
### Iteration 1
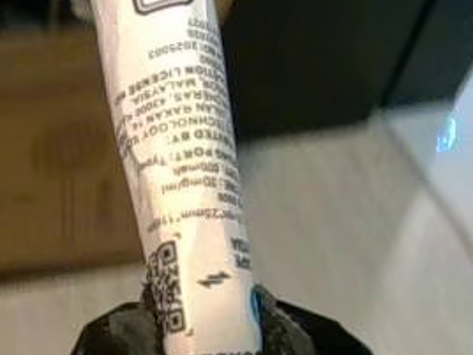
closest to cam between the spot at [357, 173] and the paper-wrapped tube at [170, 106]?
The paper-wrapped tube at [170, 106].
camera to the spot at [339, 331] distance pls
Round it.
3 inches.
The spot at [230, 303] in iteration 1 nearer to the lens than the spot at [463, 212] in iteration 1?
Yes.
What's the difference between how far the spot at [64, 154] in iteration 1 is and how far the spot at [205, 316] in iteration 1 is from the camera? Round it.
26 inches.

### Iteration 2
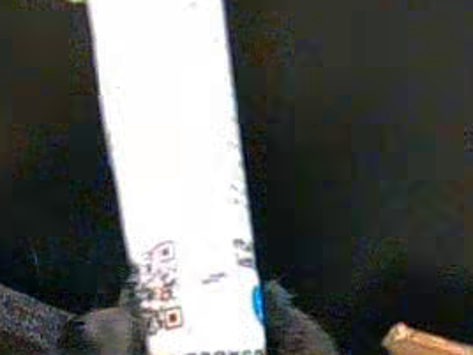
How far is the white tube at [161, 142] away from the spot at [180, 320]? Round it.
1 inch.
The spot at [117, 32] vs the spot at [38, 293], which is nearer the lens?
The spot at [117, 32].
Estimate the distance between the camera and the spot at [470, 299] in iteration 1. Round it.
40 inches.
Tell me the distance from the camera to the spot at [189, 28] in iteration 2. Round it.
4 inches.
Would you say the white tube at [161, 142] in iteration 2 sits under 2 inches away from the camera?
No.
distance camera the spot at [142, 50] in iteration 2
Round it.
4 inches.
